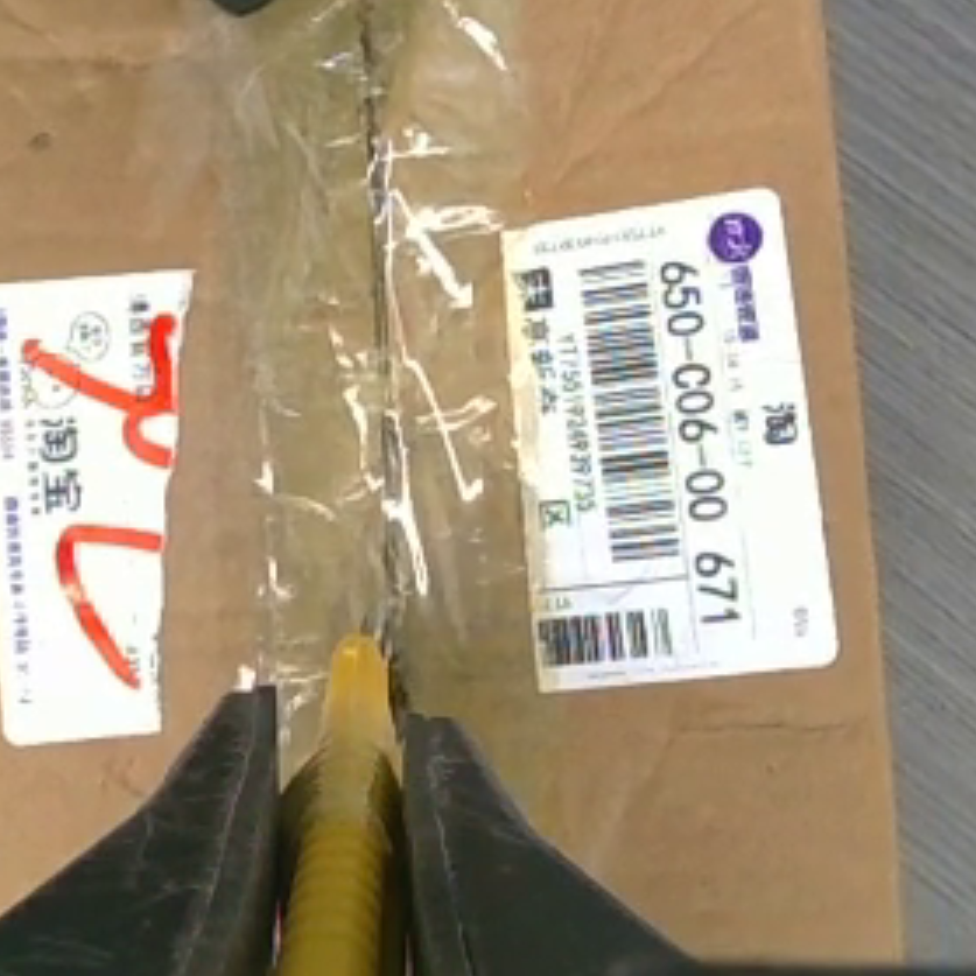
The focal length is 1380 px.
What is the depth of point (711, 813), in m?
0.205
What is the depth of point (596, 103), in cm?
21.9
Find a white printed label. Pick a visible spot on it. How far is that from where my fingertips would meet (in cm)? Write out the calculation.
Where the fingertips would meet: at (340, 748), depth ≈ 14.9 cm
White printed label: at (659, 446), depth ≈ 21.2 cm
Ahead = object depth − fingertip depth = 21.2 − 14.9 = 6.3 cm
Right of the fingertips ≈ 4.8 cm
Down from the fingertips ≈ -3.9 cm
Total distance = √(ahead² + right² + down²) = √(6.3² + 4.8² + (-3.9)²) = 8.8 cm
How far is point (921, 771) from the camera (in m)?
0.294
